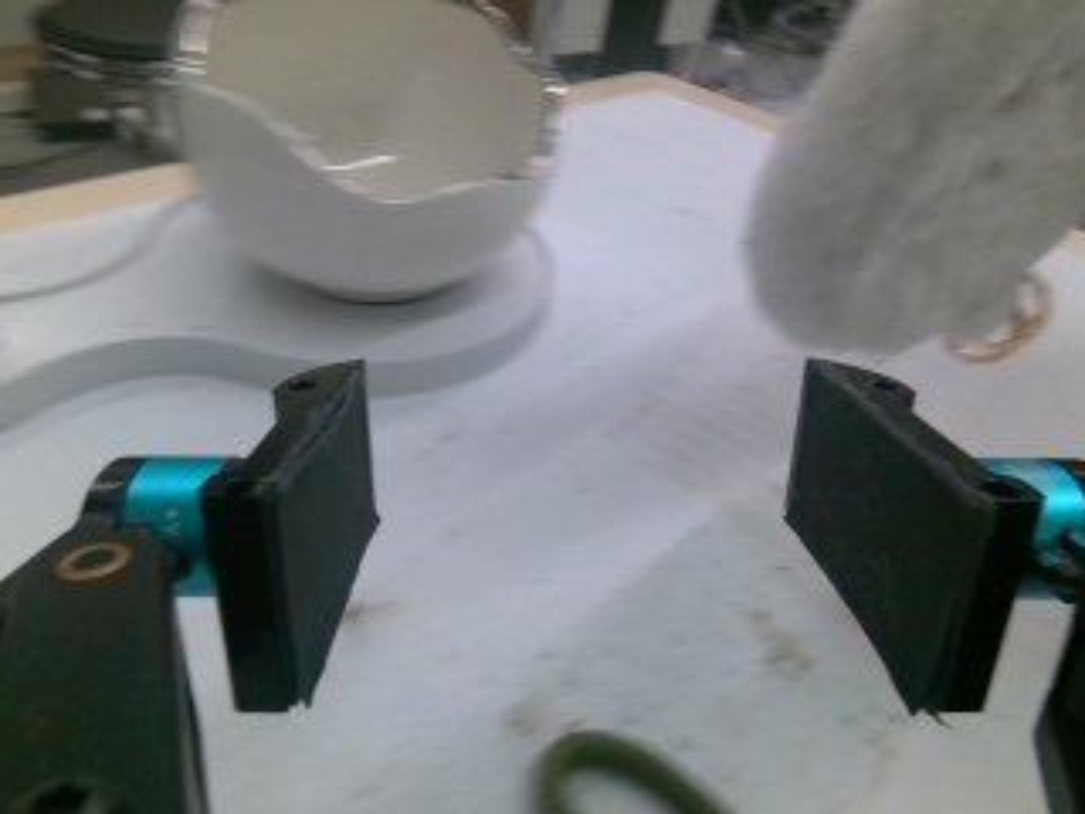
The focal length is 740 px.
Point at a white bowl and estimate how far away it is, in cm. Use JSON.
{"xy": [371, 110], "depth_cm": 30.8}
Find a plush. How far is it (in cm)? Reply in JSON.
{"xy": [954, 144], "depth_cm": 18.0}
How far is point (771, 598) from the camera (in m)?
0.214
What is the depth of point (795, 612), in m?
0.212
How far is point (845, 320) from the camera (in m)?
0.200
